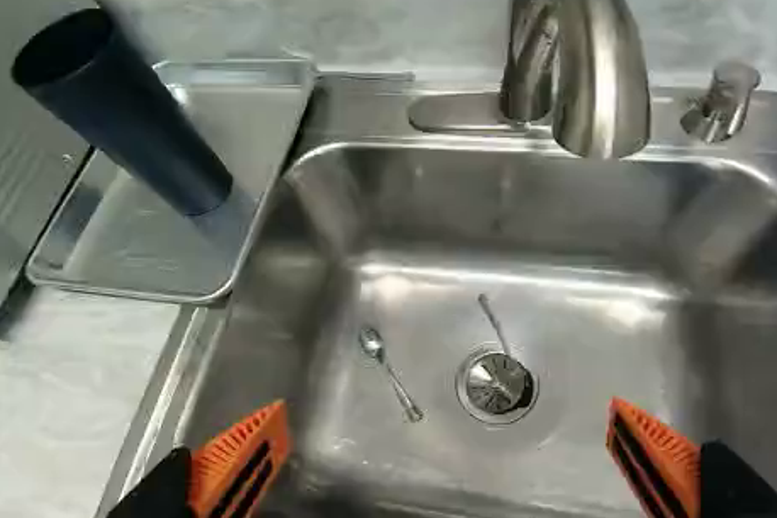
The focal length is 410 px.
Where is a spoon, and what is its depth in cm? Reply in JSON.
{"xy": [391, 374], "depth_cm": 57.3}
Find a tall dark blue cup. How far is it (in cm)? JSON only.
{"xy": [141, 123], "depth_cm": 33.7}
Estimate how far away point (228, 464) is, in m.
0.134
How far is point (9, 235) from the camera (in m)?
0.382
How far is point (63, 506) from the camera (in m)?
0.333
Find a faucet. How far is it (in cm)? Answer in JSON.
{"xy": [599, 61], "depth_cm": 20.1}
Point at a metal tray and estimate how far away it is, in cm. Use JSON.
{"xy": [238, 112], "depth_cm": 49.4}
